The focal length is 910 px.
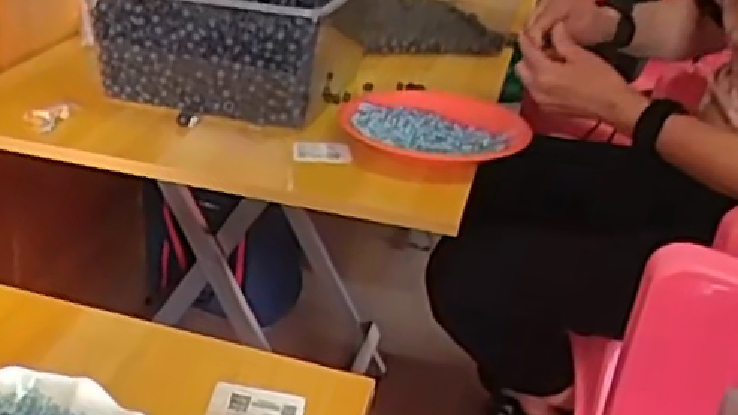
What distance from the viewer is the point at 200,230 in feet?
3.726

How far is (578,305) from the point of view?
1100 mm

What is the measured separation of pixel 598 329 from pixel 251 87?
479 millimetres

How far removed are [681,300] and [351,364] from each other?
0.677 metres

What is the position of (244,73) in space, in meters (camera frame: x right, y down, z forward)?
(-0.137, -0.147, 0.992)

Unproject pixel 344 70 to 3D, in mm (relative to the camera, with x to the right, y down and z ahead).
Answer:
(-35, -185, 1239)

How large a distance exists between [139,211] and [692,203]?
786 mm

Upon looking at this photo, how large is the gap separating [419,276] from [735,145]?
2.432 ft

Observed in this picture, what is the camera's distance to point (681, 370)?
0.847 meters

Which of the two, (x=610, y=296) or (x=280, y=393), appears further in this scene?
(x=610, y=296)

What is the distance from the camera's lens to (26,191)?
53.83 inches

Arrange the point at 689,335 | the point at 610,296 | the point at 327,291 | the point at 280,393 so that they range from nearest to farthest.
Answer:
the point at 280,393
the point at 689,335
the point at 610,296
the point at 327,291

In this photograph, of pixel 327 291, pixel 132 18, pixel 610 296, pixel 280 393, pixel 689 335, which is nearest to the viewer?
pixel 280 393

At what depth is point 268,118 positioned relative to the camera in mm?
1014

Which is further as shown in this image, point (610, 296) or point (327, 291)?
point (327, 291)

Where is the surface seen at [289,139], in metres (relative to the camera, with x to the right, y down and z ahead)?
(-0.089, -0.075, 1.007)

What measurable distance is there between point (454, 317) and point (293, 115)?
0.304 m

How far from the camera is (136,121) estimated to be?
3.240 feet

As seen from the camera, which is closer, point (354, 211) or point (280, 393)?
point (280, 393)

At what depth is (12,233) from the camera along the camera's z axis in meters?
1.401

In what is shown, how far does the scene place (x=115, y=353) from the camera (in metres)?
0.648

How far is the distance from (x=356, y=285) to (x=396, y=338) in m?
0.132

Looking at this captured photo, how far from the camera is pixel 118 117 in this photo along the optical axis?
995mm
